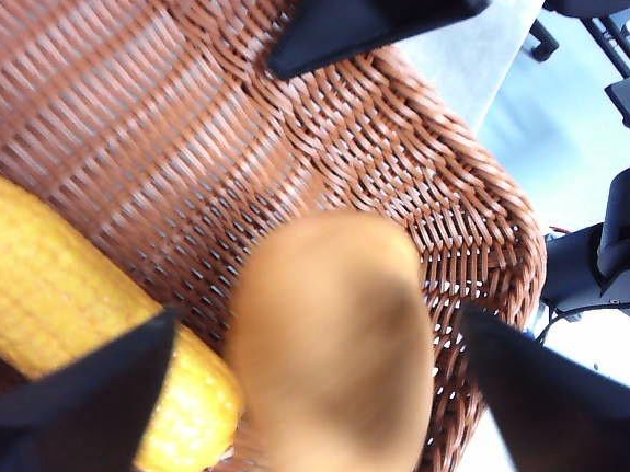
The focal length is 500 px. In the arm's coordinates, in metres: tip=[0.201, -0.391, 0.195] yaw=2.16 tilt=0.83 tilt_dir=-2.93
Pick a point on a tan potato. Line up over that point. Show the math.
Tan potato: at (334, 349)
Where the gripper would land: (267, 347)
Gap right in the picture ≈ 0.019 m
Gap up in the picture ≈ -0.002 m
Picture right, in the arm's axes = (cos(yaw), sin(yaw)) = (cos(2.16), sin(2.16)) = (-0.556, 0.831)
Picture up, in the arm's axes = (-sin(yaw), cos(yaw)) = (-0.831, -0.556)
Move = gap right × picture right + gap up × picture up = 0.019 × (-0.556, 0.831) + (-0.002) × (-0.831, -0.556) = (-0.009, 0.017) m
New position = tip + move = (0.201, -0.391) + (-0.009, 0.017) = (0.192, -0.374) m
Distance to move = √((-0.009)² + 0.017²) = 0.019 m
Already lined up (within 0.02 m)? 0.019 < 0.02, so yes
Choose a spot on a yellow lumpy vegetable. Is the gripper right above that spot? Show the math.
Yellow lumpy vegetable: at (59, 296)
Where the gripper would land: (267, 347)
Gap right in the picture ≈ -0.070 m
Gap up in the picture ≈ 0.017 m
Picture right, in the arm's axes = (cos(yaw), sin(yaw)) = (cos(2.16), sin(2.16)) = (-0.556, 0.831)
Picture up, in the arm's axes = (-sin(yaw), cos(yaw)) = (-0.831, -0.556)
Move = gap right × picture right + gap up × picture up = -0.070 × (-0.556, 0.831) + 0.017 × (-0.831, -0.556) = (0.025, -0.068) m
New position = tip + move = (0.201, -0.391) + (0.025, -0.068) = (0.226, -0.459) m
Distance to move = √(0.025² + (-0.068)²) = 0.072 m
Lined up (within 0.02 m)? 0.072 ≥ 0.02, so no
